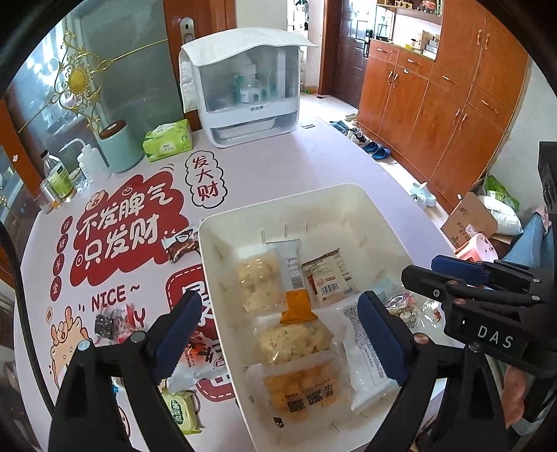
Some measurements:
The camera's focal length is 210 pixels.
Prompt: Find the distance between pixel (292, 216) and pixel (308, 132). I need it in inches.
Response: approx. 13.7 in

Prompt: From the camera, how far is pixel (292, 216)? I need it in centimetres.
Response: approx. 31.2 cm

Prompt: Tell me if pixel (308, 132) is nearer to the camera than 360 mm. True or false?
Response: false

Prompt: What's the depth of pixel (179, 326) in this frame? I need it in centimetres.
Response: approx. 8.4 cm

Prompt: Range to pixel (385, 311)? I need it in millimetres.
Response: approx. 89 mm

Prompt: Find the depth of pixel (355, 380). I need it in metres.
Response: approx. 0.179 m

